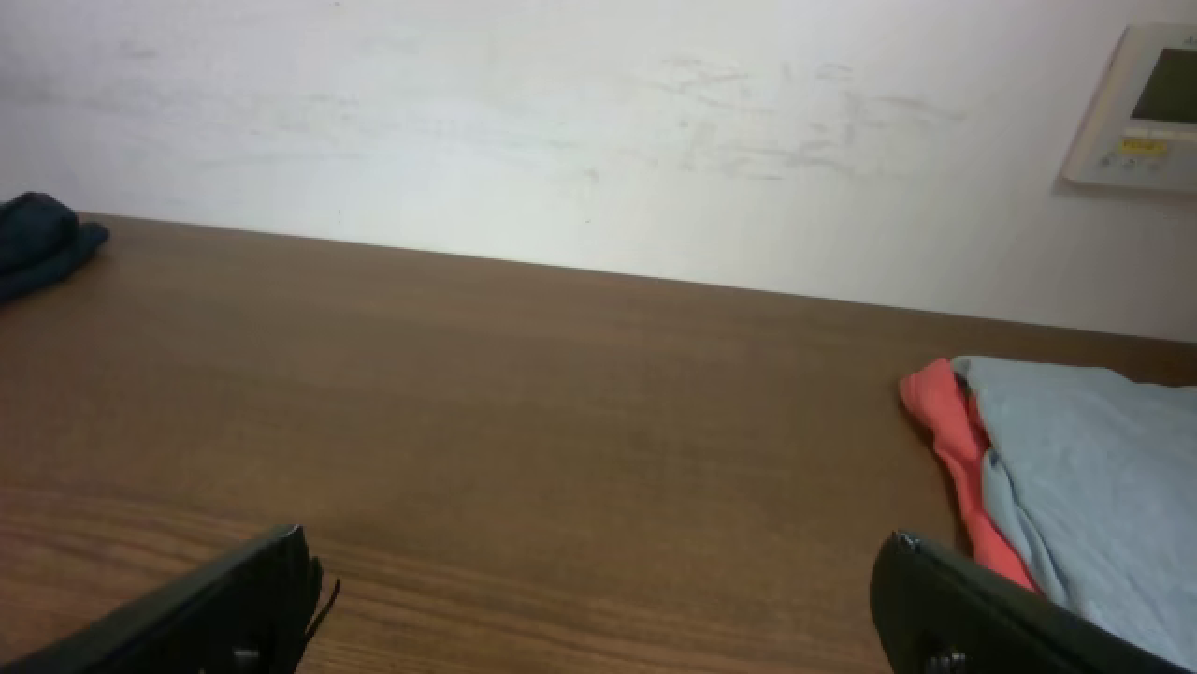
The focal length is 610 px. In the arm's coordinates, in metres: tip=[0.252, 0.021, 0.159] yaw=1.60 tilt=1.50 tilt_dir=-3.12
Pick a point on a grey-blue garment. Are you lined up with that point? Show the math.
Grey-blue garment: pixel (1096, 489)
Where the gripper would land, going straight down: below the picture
Error right in the picture ≈ 0.297 m
Error up in the picture ≈ 0.194 m
Picture right, in the arm's axes = (cos(yaw), sin(yaw)) = (cos(1.60), sin(1.60)) = (-0.029, 1.000)
Picture up, in the arm's axes = (-sin(yaw), cos(yaw)) = (-1.000, -0.029)
Move = error right × picture right + error up × picture up = 0.297 × (-0.029, 1.000) + 0.194 × (-1.000, -0.029) = (-0.203, 0.291) m
Goal = tip + move = (0.252, 0.021) + (-0.203, 0.291) = (0.049, 0.312) m
Distance to move = √((-0.203)² + 0.291²) = 0.355 m
Lined up (within 0.02 m)? 0.355 ≥ 0.02, so no
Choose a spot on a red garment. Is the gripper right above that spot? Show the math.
Red garment: pixel (954, 440)
Where the gripper would land, going straight down: below the picture
Error right in the picture ≈ 0.239 m
Error up in the picture ≈ 0.240 m
Picture right, in the arm's axes = (cos(yaw), sin(yaw)) = (cos(1.60), sin(1.60)) = (-0.029, 1.000)
Picture up, in the arm's axes = (-sin(yaw), cos(yaw)) = (-1.000, -0.029)
Move = error right × picture right + error up × picture up = 0.239 × (-0.029, 1.000) + 0.240 × (-1.000, -0.029) = (-0.247, 0.232) m
Goal = tip + move = (0.252, 0.021) + (-0.247, 0.232) = (0.005, 0.253) m
Distance to move = √((-0.247)² + 0.232²) = 0.339 m
Lined up (within 0.02 m)? 0.339 ≥ 0.02, so no
